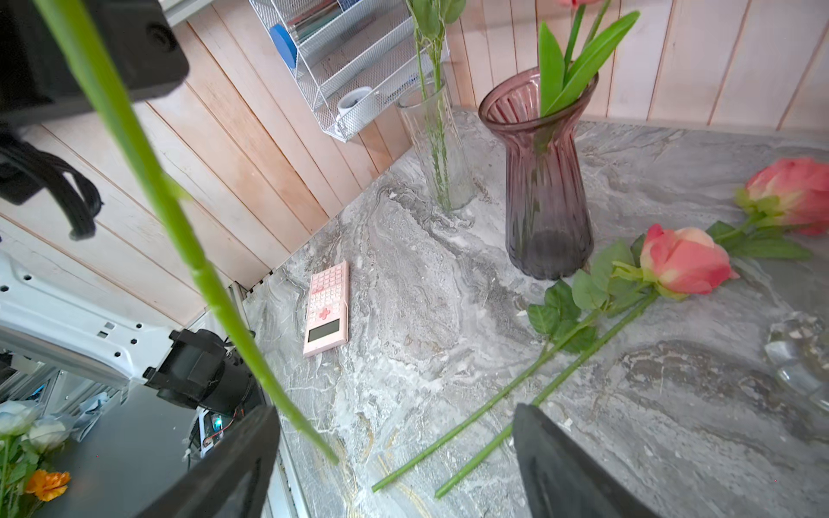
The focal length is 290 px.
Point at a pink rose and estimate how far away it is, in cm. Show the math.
Position in the image: (686, 260)
Edge pixels: (686, 295), (692, 227)
Size in pixels = sqrt((692 - 686)^2 + (295 - 227)^2) = 68 px
Actual size ≈ 6.3 cm
Depth = focal length * actual size / size in pixels = 290 * 6.3 / 68 = 26.9 cm
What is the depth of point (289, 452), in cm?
39.1
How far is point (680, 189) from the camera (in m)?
0.383
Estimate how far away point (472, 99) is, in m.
0.776
